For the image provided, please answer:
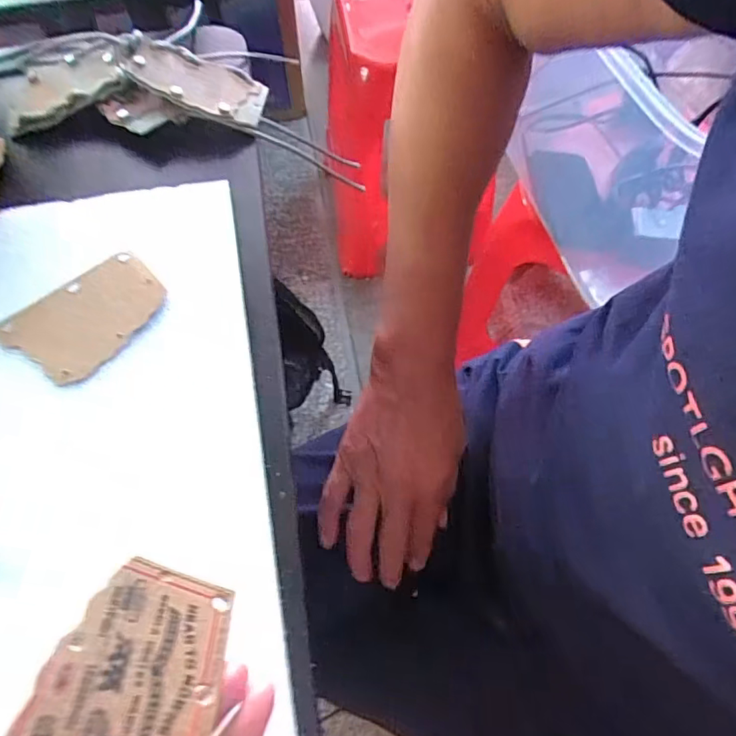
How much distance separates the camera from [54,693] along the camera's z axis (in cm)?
14.2

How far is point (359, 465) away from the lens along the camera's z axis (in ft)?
1.177

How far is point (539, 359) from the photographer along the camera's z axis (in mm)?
370

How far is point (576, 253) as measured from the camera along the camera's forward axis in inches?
24.94

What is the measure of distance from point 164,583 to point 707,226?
22.6 cm

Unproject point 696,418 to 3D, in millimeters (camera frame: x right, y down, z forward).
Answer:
(122, 19, 195)

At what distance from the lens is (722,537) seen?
7.64 inches

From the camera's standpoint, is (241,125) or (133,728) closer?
(133,728)

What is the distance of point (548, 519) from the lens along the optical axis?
0.988 ft

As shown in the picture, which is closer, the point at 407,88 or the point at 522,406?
the point at 407,88

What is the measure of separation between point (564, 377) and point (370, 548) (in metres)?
0.178

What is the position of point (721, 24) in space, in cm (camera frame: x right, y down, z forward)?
(14.3, -13.9, 21.3)

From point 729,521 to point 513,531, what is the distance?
0.158 metres

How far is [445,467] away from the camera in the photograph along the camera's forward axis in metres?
0.360

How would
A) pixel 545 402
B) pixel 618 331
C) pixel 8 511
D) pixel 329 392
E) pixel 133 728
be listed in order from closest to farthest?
1. pixel 133 728
2. pixel 8 511
3. pixel 618 331
4. pixel 545 402
5. pixel 329 392

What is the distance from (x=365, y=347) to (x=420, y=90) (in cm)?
87.6

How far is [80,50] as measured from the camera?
375mm

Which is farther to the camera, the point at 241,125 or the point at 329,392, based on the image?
the point at 329,392

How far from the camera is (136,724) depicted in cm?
15.0

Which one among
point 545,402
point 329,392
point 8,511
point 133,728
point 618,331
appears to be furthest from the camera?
point 329,392

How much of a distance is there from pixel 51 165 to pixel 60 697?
1.165ft

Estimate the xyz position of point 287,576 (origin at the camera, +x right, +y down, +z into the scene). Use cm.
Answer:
(-3.4, 8.8, 22.2)

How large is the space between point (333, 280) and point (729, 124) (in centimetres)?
112.8
